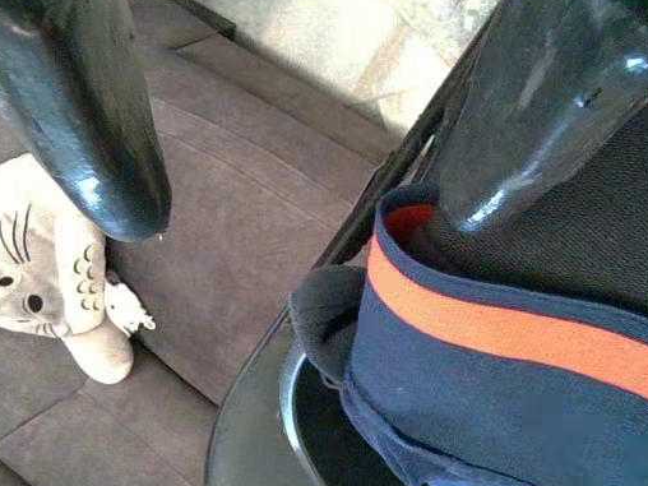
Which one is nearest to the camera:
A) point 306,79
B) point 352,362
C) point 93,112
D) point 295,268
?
point 93,112

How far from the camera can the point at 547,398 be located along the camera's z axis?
5.43 inches

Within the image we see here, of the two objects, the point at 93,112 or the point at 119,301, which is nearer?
the point at 93,112

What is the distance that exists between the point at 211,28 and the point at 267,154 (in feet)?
1.16

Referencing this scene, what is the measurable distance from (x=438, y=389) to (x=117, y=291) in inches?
29.10

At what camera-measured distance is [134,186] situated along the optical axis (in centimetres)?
7.8

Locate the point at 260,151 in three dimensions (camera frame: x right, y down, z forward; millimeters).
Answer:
(-83, -121, 661)

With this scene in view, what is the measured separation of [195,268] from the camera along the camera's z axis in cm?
69.6

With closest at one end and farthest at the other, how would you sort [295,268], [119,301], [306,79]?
1. [295,268]
2. [119,301]
3. [306,79]

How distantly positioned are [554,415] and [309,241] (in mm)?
503

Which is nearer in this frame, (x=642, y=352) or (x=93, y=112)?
(x=93, y=112)

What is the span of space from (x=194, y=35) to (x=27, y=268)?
0.46 meters

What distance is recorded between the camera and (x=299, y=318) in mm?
191

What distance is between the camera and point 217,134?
2.166ft

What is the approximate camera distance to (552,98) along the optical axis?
2.56 inches

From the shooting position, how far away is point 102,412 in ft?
2.79

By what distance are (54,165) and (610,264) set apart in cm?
10.8

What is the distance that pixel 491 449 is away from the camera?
0.16 m

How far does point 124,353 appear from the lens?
0.85 metres

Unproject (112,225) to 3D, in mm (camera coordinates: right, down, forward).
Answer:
(-37, -3, 86)

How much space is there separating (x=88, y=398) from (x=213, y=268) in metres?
0.40

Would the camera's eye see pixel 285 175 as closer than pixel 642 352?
No

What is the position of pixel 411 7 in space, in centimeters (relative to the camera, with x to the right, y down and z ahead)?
(13.3, -36.3, 78.9)
